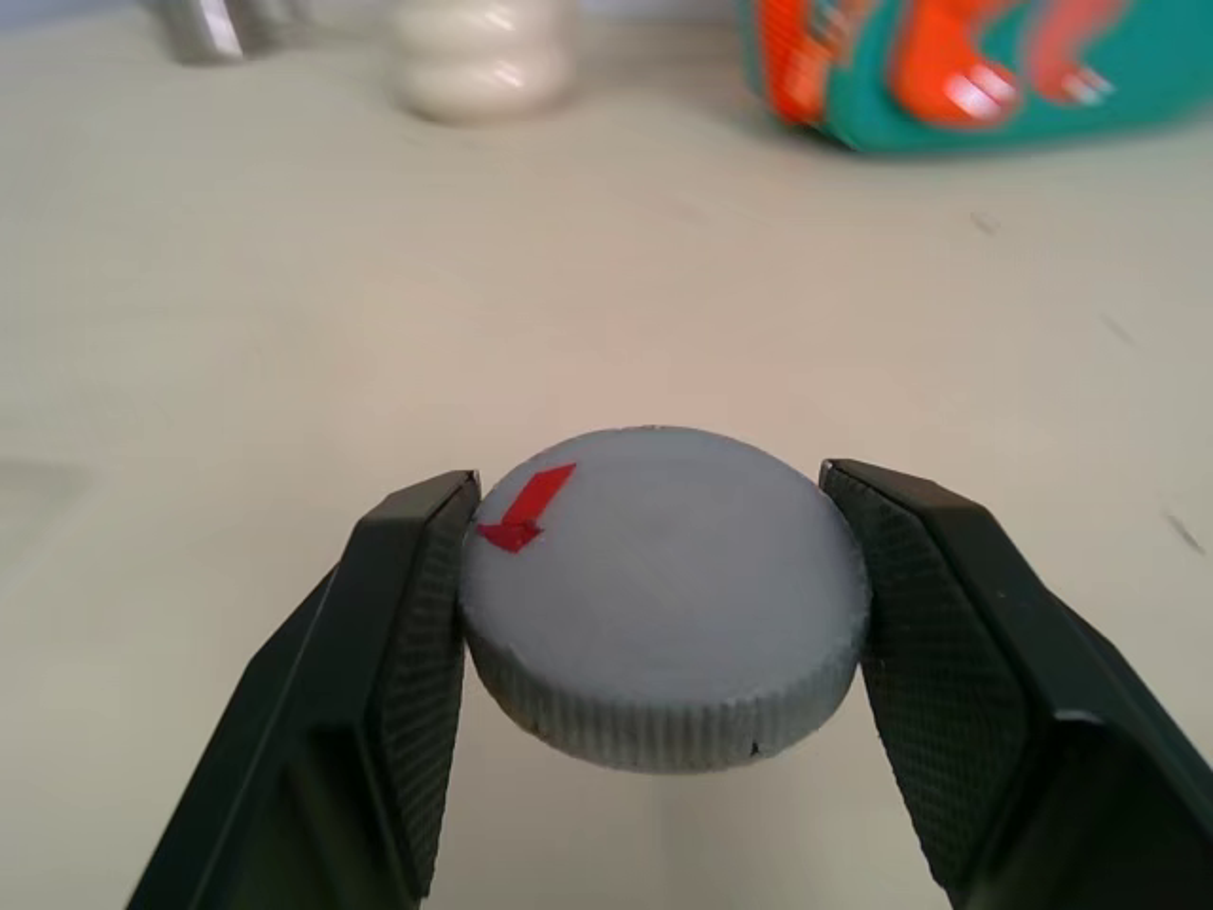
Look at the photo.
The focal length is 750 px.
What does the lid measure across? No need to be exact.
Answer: Somewhere near 4 centimetres.
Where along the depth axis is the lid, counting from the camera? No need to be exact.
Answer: The camera is 8 centimetres from the lid.
